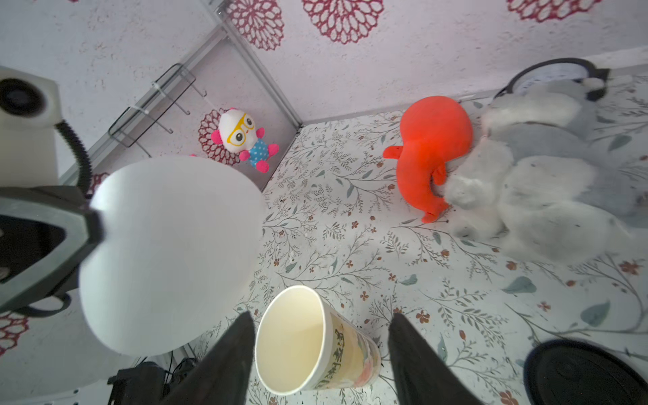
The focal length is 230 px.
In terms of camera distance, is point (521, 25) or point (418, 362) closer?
point (418, 362)

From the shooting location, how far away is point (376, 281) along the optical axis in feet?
1.252

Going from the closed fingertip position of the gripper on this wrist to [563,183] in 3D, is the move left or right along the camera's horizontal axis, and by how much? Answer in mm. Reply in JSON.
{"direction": "right", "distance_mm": 227}

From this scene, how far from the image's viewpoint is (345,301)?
0.390 meters

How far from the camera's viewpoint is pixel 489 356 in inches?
10.56

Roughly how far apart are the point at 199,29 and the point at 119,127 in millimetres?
348

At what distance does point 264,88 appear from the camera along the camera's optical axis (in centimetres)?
81.5

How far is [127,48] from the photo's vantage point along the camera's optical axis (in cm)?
55.1

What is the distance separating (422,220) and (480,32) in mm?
364

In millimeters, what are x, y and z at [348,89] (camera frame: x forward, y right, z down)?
(683, 82, -307)

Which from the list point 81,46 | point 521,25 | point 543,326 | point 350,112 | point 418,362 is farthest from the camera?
point 350,112

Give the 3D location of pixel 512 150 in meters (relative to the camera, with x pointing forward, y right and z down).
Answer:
(0.265, 0.224, -0.053)

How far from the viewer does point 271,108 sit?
2.775 feet

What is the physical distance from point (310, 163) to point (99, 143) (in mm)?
504

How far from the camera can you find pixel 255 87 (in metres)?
0.791

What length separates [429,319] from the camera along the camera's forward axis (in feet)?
1.039

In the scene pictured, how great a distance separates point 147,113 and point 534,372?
0.823m

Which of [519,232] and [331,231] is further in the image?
[331,231]

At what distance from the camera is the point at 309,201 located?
59.4 cm

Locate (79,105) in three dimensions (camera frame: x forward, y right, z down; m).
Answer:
(0.504, -0.540, -0.193)

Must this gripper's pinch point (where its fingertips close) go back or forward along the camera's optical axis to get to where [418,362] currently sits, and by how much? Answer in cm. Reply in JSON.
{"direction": "back", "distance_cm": 2.6}

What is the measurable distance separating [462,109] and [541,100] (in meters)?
0.107

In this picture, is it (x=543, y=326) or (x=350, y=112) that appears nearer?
(x=543, y=326)

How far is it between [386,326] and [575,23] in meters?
0.546

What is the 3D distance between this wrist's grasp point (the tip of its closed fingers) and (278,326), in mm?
179

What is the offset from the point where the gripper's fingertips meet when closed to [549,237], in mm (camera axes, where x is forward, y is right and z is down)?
(143, 240, -13)

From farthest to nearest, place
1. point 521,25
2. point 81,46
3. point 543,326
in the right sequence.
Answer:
point 81,46
point 521,25
point 543,326
